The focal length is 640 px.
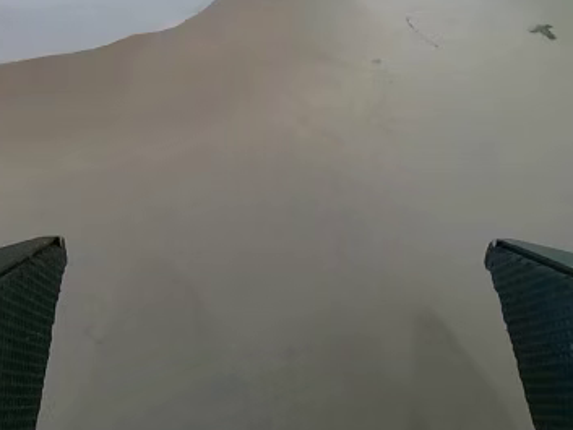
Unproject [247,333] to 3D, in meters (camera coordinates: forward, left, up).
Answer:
(0.114, 0.007, -0.021)

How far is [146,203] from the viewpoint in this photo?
136 mm

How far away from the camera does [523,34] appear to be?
0.198 meters

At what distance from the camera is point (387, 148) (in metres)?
0.156

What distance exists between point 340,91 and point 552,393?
104 mm

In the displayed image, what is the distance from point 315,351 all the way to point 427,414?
2.1 cm

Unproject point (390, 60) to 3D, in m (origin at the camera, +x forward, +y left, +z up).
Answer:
(0.184, -0.029, 0.043)

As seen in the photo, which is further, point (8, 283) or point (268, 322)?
point (268, 322)

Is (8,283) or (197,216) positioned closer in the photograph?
(8,283)

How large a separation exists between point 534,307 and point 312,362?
0.037m

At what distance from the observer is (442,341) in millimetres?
113

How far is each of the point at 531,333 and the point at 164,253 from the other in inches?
2.65

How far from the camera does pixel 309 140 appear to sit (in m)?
0.157

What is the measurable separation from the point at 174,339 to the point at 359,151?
0.068 m

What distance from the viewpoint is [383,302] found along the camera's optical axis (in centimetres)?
12.0

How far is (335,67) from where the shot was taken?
179 mm

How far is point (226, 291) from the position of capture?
12.0 cm

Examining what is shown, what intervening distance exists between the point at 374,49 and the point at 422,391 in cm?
11.1

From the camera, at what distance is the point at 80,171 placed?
140mm

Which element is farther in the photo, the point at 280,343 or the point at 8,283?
the point at 280,343

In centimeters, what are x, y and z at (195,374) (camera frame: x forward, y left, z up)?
(10.7, 1.5, -2.7)
